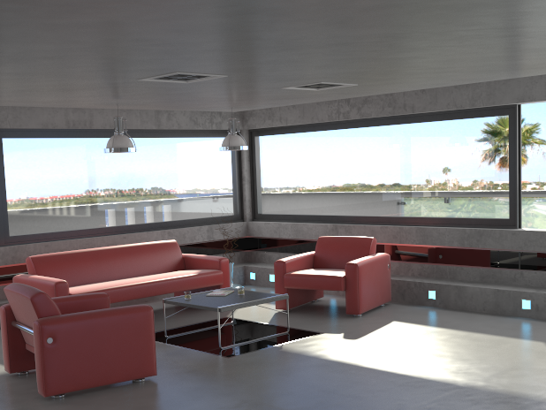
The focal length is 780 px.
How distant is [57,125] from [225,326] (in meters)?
3.63

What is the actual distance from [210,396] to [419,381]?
175 centimetres

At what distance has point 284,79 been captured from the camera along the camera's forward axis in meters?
7.38

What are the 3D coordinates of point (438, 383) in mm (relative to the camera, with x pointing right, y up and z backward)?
(1364, -1474, -6412)

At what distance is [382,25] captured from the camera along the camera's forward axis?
476 centimetres

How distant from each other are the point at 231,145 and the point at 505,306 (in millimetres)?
4001

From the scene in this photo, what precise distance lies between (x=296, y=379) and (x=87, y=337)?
181 centimetres

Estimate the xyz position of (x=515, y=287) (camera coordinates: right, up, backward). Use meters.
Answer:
(2.87, -0.98, -9.31)

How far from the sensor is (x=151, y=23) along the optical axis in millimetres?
4365

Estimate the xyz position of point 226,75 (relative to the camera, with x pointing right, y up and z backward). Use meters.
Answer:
(-0.41, 1.13, -6.91)

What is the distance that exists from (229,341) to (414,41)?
4081 mm

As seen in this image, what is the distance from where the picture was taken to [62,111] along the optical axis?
10.5 m

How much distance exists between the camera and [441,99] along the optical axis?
1011 centimetres

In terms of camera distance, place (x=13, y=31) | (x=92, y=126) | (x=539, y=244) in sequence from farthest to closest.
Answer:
(x=92, y=126)
(x=539, y=244)
(x=13, y=31)

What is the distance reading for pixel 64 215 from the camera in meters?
10.6

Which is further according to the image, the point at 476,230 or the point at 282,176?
the point at 282,176

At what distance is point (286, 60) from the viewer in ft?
20.1

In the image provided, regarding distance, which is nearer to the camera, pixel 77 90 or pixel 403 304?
pixel 77 90

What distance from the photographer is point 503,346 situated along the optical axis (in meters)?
7.63

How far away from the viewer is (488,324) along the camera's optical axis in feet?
28.5

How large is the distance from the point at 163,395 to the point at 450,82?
4.48 m

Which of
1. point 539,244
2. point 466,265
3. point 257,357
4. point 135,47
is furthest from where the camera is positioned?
point 466,265

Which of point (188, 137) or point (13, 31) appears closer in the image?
point (13, 31)
